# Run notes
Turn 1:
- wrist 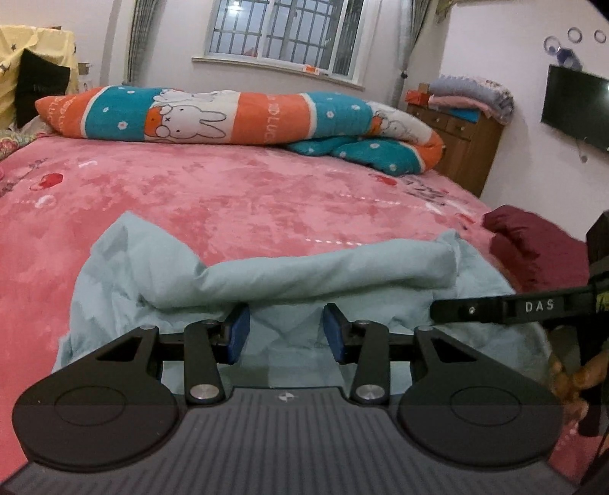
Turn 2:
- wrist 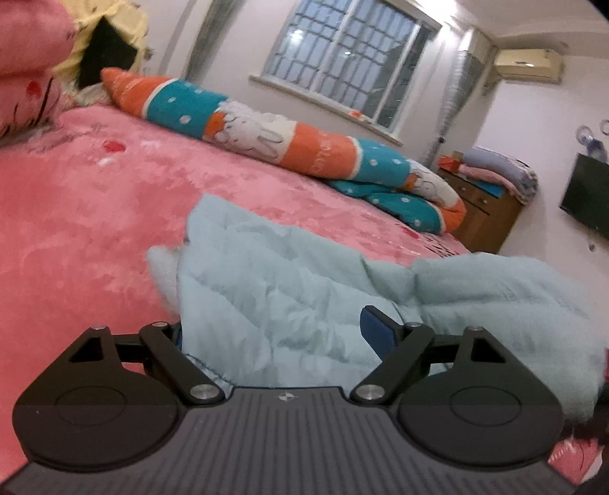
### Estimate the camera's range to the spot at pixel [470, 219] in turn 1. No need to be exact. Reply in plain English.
The camera is 65cm from the spot at pixel [470, 219] in turn 1.

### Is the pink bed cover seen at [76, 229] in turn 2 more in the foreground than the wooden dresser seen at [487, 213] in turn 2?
Yes

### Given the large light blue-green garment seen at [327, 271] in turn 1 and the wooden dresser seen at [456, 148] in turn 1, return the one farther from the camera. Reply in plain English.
The wooden dresser is further away.

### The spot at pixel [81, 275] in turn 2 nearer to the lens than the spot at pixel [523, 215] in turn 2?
Yes

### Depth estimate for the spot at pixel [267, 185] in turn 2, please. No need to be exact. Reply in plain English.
The spot at pixel [267, 185] in turn 2 sits about 66cm away.

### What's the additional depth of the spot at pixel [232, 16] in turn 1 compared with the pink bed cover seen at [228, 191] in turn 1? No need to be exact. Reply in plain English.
The gap is 133cm.

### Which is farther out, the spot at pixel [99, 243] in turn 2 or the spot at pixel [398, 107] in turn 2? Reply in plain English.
the spot at pixel [398, 107] in turn 2

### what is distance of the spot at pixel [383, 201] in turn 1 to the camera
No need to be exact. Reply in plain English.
Roughly 61cm.

